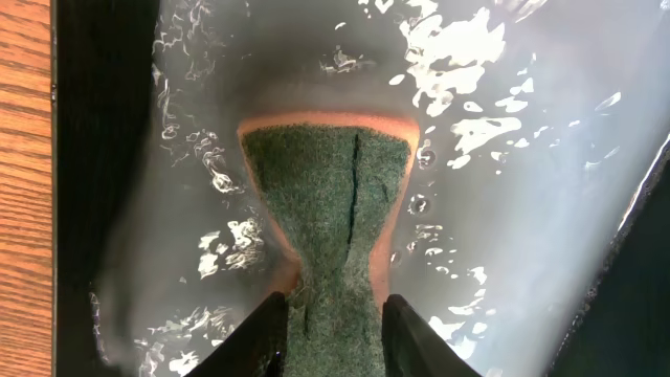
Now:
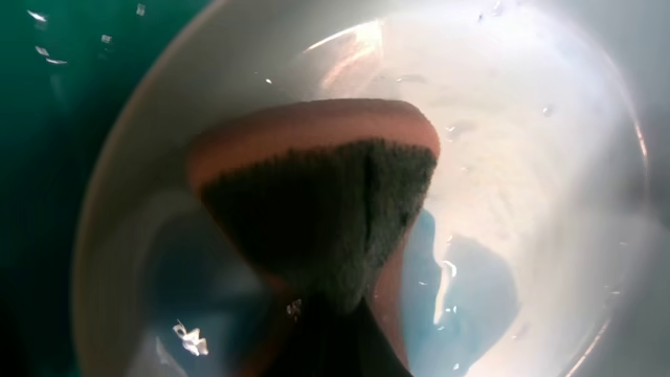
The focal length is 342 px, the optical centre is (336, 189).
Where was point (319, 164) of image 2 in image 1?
moved
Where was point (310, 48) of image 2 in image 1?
out of view
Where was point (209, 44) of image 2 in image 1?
out of view
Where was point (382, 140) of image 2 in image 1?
moved
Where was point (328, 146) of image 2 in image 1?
moved
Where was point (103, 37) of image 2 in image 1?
out of view
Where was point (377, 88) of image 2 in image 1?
out of view
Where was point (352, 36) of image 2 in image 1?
out of view
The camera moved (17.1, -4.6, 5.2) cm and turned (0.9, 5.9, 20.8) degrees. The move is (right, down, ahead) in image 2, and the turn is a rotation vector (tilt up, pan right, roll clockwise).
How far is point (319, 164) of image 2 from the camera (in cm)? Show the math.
Match in image 1: it moved, so can't triangulate
Depth ≈ 8.8 cm
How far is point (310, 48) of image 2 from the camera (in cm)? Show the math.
Match in image 1: out of view, so can't triangulate
Depth ≈ 8.5 cm
